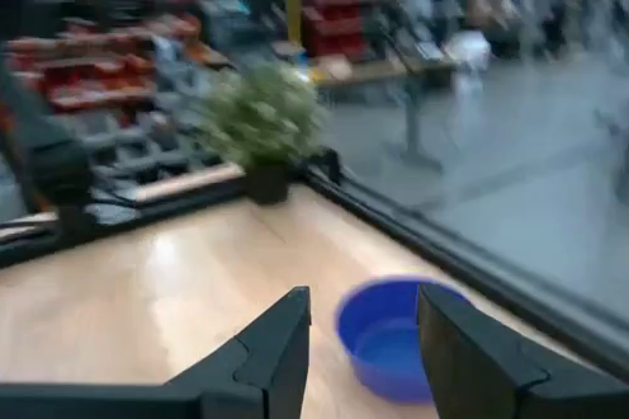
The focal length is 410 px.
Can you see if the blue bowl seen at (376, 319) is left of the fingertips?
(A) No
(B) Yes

A

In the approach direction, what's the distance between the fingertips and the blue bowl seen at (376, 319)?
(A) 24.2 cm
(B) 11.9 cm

A

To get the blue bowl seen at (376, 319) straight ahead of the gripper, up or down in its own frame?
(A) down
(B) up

A

